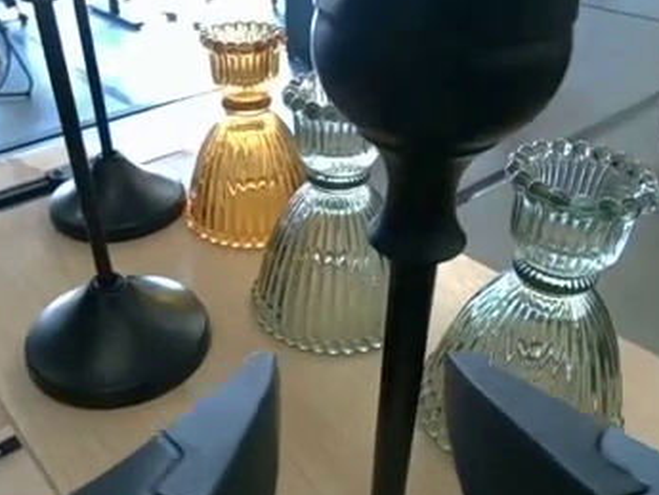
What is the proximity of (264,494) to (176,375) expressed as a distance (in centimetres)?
15.1

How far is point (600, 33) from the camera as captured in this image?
4075 mm

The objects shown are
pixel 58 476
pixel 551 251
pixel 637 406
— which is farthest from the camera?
pixel 637 406

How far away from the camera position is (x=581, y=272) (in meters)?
0.172

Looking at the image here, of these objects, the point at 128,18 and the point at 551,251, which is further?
the point at 128,18

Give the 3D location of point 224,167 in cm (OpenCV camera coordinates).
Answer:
(-5.1, -3.9, 30.4)

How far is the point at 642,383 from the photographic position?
0.231 metres

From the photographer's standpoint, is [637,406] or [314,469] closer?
[314,469]

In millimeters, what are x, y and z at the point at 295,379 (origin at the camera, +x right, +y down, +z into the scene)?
(-13, 50, 233)

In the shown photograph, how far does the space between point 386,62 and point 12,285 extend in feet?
0.848

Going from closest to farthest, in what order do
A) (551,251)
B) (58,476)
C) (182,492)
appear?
1. (182,492)
2. (551,251)
3. (58,476)

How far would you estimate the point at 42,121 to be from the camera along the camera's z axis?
295.0 centimetres

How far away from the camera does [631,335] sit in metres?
1.723

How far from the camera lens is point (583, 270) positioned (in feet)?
0.560

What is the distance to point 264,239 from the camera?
30.4 cm

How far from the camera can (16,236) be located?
0.311m

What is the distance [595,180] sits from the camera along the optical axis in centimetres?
17.4

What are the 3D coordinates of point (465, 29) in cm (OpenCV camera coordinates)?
(1.4, -2.3, 6.7)

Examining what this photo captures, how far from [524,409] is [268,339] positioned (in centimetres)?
18.0

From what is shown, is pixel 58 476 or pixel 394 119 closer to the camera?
pixel 394 119

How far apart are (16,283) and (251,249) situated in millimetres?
108

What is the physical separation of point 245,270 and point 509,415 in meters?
0.221

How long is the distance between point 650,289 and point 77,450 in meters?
2.008
